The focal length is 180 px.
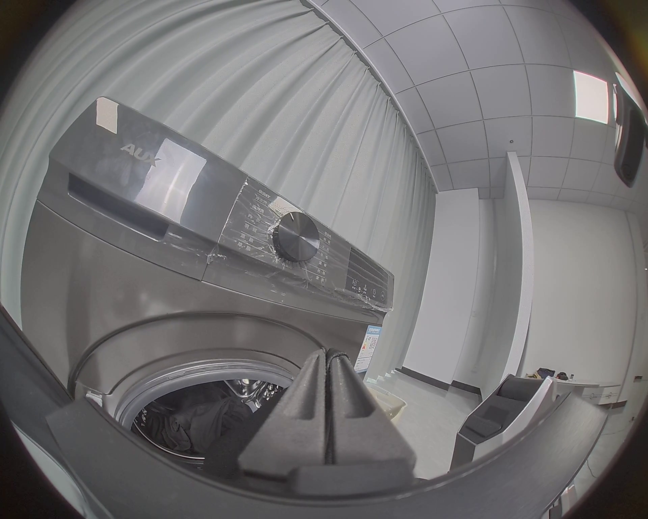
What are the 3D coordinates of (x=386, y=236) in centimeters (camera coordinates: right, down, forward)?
(52.1, -18.7, 141.7)

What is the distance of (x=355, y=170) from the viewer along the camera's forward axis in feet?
3.726

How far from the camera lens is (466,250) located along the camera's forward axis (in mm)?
2094

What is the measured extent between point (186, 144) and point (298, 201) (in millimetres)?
741

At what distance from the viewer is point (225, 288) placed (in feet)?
0.543

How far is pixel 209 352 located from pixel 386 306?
0.340 m

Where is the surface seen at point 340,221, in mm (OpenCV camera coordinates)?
(101, -225, 1056)

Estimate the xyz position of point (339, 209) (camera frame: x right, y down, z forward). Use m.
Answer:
(0.093, -0.296, 1.044)

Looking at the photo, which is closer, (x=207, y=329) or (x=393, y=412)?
(x=207, y=329)

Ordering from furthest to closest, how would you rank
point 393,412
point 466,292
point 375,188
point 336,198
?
point 466,292, point 375,188, point 336,198, point 393,412

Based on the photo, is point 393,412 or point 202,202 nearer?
point 202,202

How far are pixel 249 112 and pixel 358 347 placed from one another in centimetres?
99.2

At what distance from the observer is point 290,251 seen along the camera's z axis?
0.194m

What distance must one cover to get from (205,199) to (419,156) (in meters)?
2.817

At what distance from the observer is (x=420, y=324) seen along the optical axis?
2.150 metres

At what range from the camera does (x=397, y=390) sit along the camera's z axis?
1.492 m

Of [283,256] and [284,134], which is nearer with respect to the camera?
[283,256]

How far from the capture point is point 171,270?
0.131m

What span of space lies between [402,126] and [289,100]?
1684 millimetres

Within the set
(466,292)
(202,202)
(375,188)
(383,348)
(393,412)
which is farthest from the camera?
(466,292)

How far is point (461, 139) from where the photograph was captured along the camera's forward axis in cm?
159.1

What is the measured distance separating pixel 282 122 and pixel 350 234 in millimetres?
762

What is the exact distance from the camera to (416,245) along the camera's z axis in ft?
6.384
